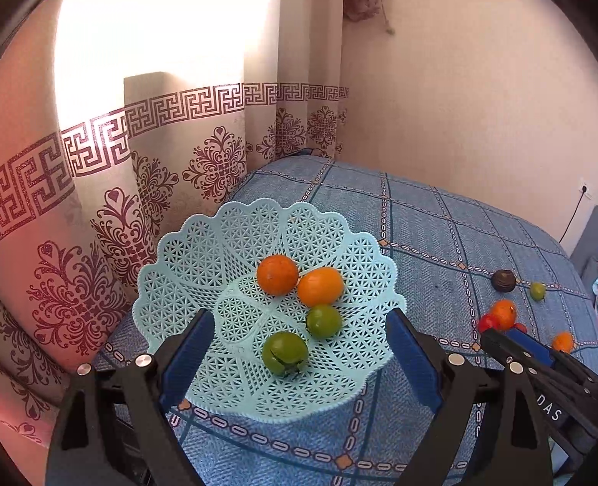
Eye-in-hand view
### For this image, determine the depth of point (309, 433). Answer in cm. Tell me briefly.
Around 12.9 cm.

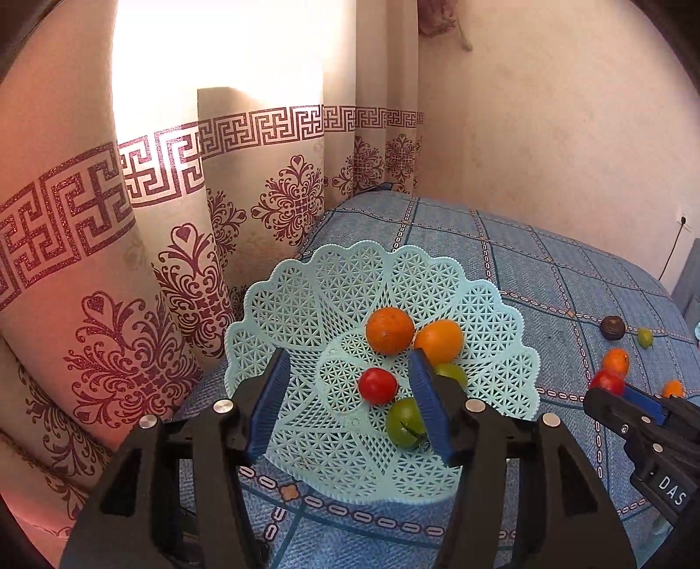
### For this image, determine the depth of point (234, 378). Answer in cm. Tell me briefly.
Around 13.9 cm.

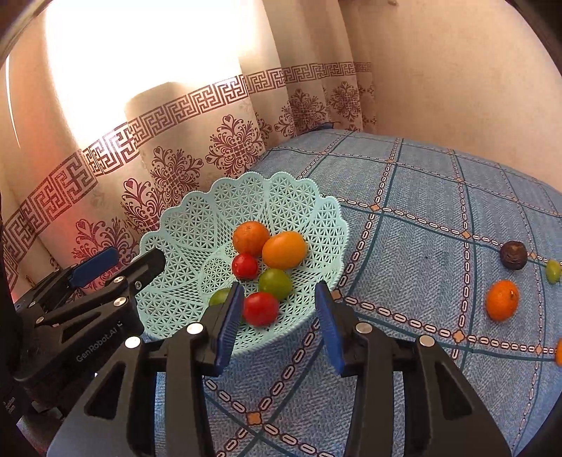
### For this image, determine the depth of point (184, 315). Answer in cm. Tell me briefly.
Around 18.0 cm.

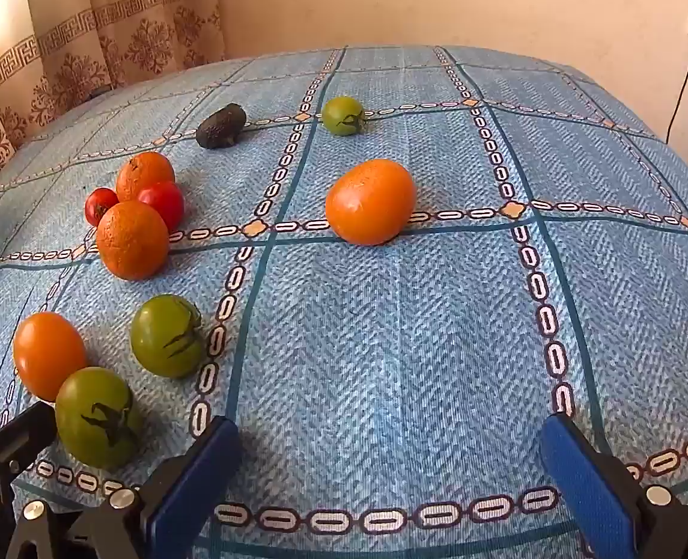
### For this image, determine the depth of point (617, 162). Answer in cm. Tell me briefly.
Around 19.3 cm.

